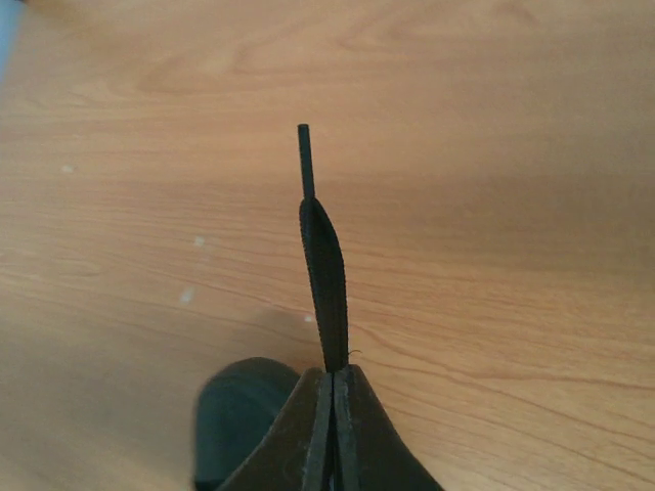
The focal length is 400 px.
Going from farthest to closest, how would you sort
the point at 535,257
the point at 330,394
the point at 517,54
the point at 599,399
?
1. the point at 517,54
2. the point at 535,257
3. the point at 599,399
4. the point at 330,394

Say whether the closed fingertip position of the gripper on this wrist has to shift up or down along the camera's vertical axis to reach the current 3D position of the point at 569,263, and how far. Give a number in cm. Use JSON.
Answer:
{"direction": "up", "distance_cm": 2.6}

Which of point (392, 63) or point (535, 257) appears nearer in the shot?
point (535, 257)

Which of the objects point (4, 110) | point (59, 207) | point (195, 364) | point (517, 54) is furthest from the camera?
point (4, 110)

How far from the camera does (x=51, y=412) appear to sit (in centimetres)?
32.4

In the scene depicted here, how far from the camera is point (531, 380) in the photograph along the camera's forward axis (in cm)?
17.3

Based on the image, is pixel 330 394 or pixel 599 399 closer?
pixel 330 394

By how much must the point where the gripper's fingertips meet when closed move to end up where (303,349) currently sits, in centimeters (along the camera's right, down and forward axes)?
(-1.5, 2.6, 13.3)

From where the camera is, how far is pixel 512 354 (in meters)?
0.179

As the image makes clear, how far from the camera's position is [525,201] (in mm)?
189

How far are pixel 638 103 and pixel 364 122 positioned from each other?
0.434ft

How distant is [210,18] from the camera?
33.2 cm

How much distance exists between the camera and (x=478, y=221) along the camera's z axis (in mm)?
197

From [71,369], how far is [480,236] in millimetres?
329

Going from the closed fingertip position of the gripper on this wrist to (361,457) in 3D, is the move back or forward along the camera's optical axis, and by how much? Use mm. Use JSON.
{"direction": "back", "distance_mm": 41}

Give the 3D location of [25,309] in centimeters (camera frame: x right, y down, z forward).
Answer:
(-28.5, 6.1, 37.3)

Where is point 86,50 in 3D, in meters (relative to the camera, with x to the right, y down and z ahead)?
(-0.257, -0.207, 0.422)

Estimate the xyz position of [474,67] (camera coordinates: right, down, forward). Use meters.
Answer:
(0.079, -0.096, 0.214)

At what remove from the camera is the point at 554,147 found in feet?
0.616

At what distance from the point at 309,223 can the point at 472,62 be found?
168 mm

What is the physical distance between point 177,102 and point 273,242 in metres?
0.165

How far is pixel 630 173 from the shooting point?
0.562 feet

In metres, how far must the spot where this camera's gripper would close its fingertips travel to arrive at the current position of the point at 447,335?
0.114

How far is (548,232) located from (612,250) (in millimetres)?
26

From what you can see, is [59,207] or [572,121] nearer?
[572,121]

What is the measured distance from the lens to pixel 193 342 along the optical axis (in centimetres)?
26.8

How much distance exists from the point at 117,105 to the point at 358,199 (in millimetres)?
276
